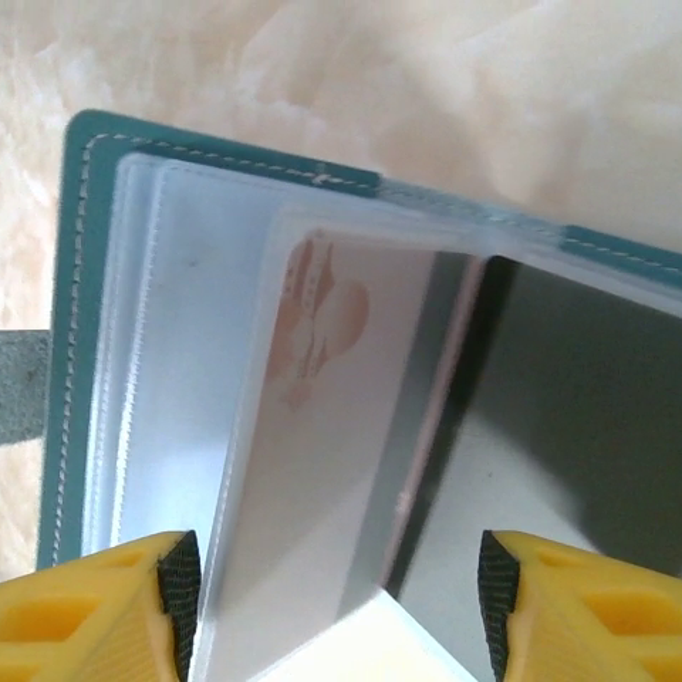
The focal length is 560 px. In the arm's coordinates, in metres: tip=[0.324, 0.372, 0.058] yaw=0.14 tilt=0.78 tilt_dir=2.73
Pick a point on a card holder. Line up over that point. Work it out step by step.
Card holder: pixel (74, 327)
Going straight down, the gripper lands at: (455, 496)
Offset right in the picture ≈ -0.037 m
Offset up in the picture ≈ 0.039 m
Picture right, in the arm's axes = (cos(yaw), sin(yaw)) = (cos(0.14), sin(0.14)) = (0.990, 0.140)
Picture up, in the arm's axes = (-sin(yaw), cos(yaw)) = (-0.140, 0.990)
Move = offset right × picture right + offset up × picture up = -0.037 × (0.990, 0.140) + 0.039 × (-0.140, 0.990) = (-0.042, 0.033) m
Goal = tip + move = (0.324, 0.372) + (-0.042, 0.033) = (0.282, 0.405) m
Distance to move = √((-0.042)² + 0.033²) = 0.053 m
Lined up before the move (within 0.02 m)? 0.053 ≥ 0.02, so no
